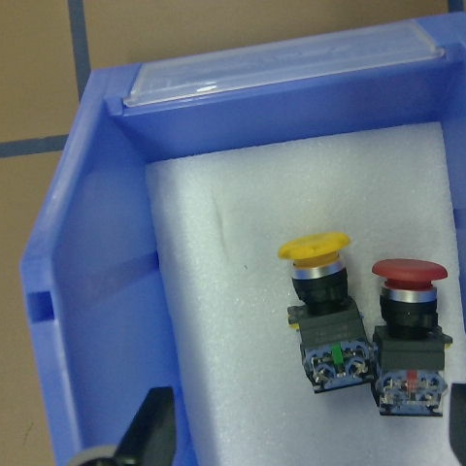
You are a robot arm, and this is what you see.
- Suppose the blue plastic bin at (97, 310) moved straight down the image without any sideways drift. Would it end up in the left half of the frame?
- yes
- Suppose the blue plastic bin at (97, 310) gets flicked horizontally so it crosses the whole picture before leaving. Does it go left or right?
- right
- To line up the gripper with the foam at (226, 208), which way, right or left, should the foam at (226, 208) be moved in the camera's view?
- right
